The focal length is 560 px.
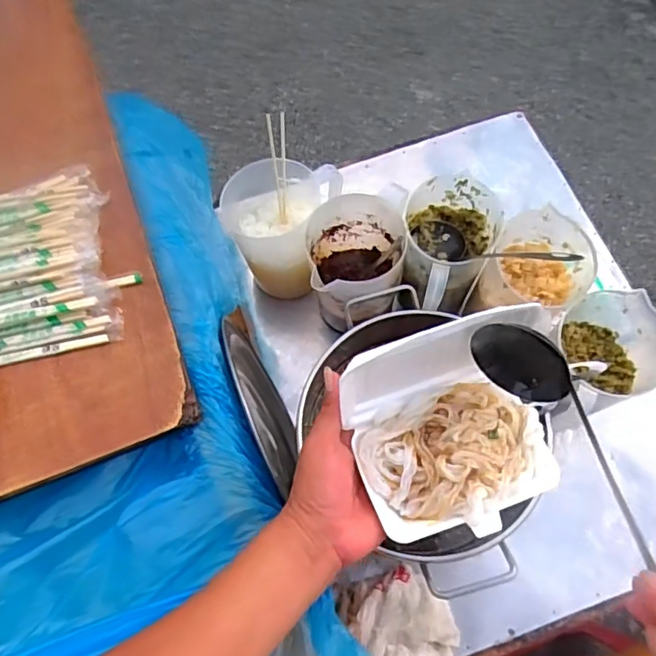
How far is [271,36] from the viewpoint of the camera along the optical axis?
6.924 feet

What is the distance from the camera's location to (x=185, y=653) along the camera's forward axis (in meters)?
0.365

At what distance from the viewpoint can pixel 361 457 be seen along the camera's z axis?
1.571 ft

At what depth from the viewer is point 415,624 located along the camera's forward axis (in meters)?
0.676

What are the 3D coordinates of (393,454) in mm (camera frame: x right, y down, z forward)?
(55, 106, 468)

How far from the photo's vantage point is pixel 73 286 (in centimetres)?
56.1

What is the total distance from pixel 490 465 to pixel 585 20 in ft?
7.581

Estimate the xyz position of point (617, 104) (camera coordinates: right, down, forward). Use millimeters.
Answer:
(1024, -793, 1975)

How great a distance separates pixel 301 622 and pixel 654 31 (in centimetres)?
247.6

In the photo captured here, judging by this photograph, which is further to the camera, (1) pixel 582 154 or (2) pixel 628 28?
(2) pixel 628 28

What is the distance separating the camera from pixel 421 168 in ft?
3.471

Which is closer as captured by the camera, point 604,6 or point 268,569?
point 268,569

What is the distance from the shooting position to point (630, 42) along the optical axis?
209.0 centimetres

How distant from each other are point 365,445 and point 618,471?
0.534 metres

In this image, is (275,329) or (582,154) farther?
(582,154)

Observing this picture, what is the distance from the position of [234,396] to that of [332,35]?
1.998 meters

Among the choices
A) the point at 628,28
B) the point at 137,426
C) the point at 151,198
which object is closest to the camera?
the point at 137,426

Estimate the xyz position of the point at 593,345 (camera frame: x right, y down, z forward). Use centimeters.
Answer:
(36.0, 2.3, 75.6)

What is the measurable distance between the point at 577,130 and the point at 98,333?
1.875 meters

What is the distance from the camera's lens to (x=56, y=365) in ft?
1.804

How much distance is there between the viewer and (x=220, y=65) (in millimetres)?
2041

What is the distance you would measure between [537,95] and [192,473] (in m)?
1.945

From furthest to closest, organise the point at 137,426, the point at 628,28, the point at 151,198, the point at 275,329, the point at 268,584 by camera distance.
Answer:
1. the point at 628,28
2. the point at 275,329
3. the point at 151,198
4. the point at 137,426
5. the point at 268,584
